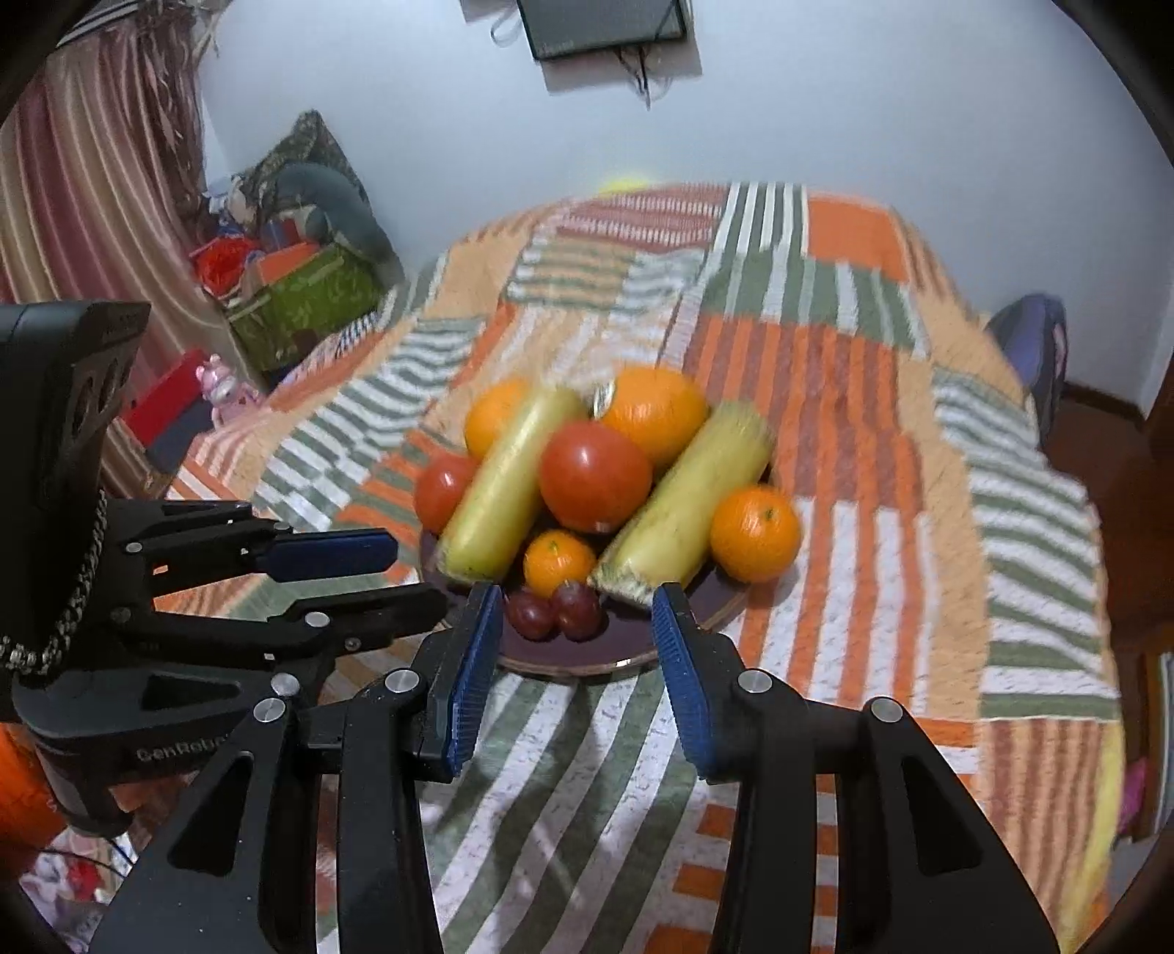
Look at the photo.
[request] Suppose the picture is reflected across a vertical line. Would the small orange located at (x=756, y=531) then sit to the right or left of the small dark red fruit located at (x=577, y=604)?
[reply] left
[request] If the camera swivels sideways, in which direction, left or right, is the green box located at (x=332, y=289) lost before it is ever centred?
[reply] right
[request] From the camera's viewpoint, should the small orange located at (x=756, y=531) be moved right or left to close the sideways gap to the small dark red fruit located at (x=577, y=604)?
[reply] left
